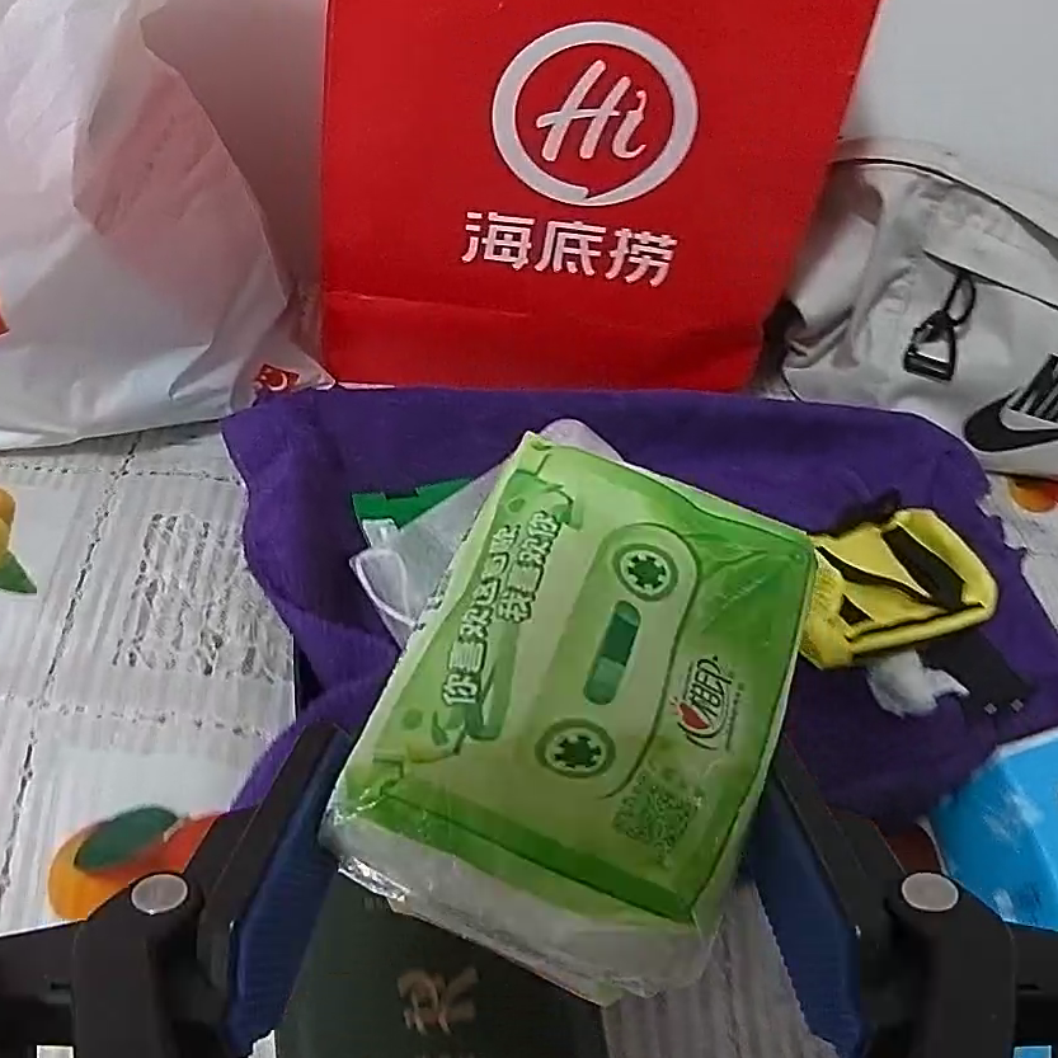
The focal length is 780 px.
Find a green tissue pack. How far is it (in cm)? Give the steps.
Location: (551, 779)
Endpoints: (405, 648), (760, 791)
Size in the image = √((760 − 405)² + (791 − 648)²) = 383 px
Actual size ≈ 5.2 cm
Distance from the camera = focal length × actual size ÷ size in the image = 780 × 5.2 ÷ 383 = 10.6 cm
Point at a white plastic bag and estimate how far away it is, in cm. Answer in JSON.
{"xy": [22, 234], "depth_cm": 21.3}
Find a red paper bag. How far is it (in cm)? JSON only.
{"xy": [593, 62], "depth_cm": 27.2}
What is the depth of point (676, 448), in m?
0.377
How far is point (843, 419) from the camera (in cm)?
39.5
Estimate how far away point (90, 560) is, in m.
0.288
